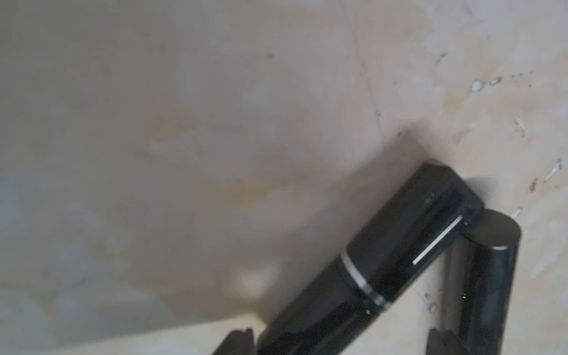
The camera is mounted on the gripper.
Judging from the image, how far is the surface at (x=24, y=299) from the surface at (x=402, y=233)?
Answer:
about 97 millimetres
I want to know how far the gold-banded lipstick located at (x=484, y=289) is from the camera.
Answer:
about 100 millimetres
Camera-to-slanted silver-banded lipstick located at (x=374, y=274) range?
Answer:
about 91 millimetres
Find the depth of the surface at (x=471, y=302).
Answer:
about 103 millimetres
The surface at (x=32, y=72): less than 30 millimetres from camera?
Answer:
no
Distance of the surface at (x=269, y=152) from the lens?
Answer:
about 86 millimetres
